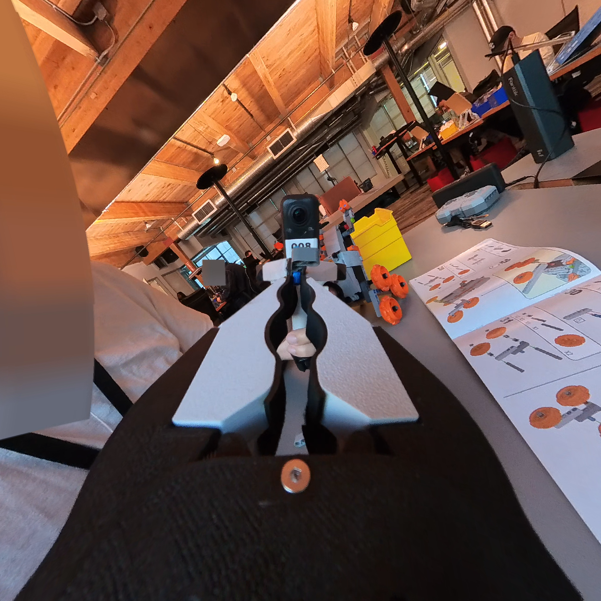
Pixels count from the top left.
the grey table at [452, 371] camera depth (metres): 0.222
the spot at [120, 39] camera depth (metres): 2.312
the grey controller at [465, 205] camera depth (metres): 0.471
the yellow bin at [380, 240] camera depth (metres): 0.489
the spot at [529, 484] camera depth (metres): 0.133
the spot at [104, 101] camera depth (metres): 2.497
